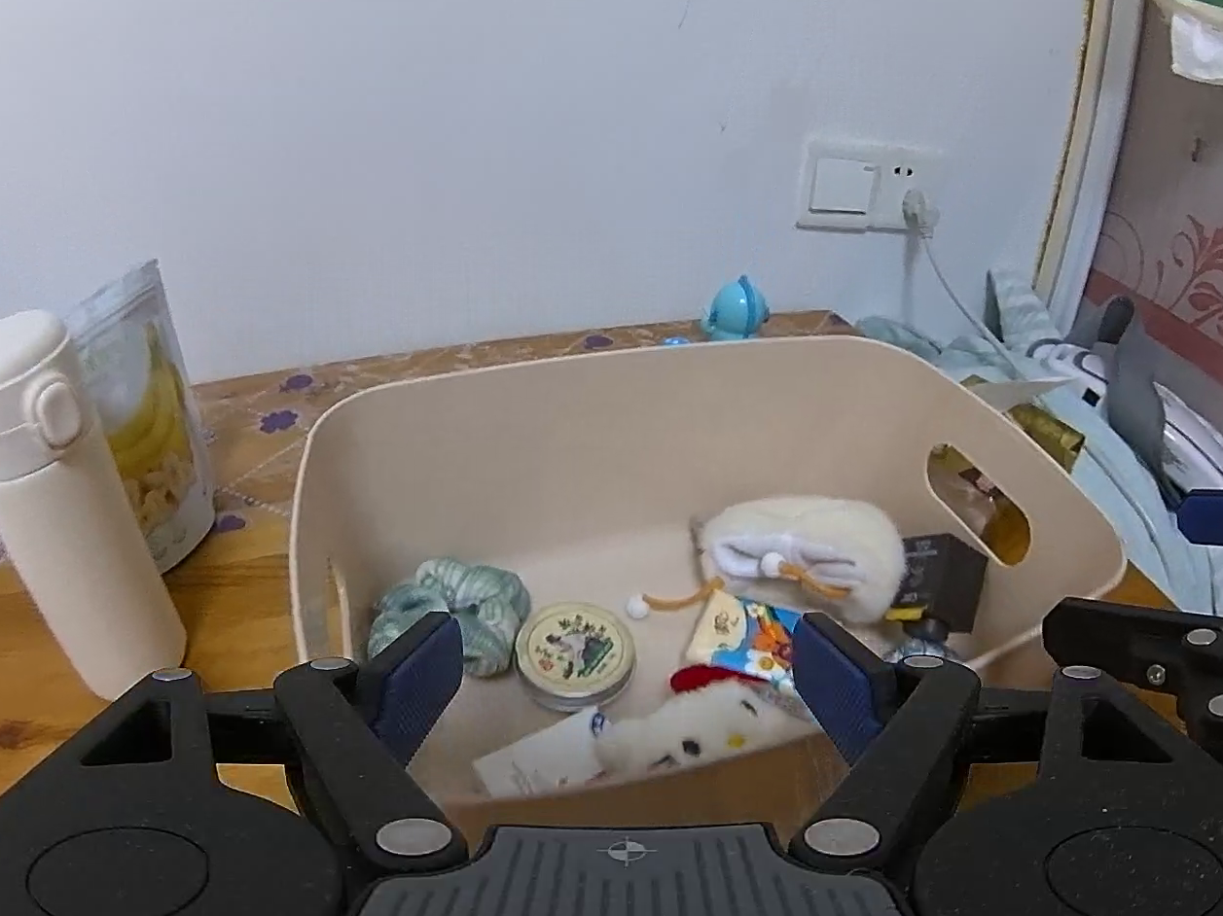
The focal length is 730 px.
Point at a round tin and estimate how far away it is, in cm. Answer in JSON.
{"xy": [574, 647], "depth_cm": 30.8}
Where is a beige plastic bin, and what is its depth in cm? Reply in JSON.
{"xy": [574, 471], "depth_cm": 35.3}
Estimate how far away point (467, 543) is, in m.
0.350
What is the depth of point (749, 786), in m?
0.174
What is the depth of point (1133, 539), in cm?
44.4
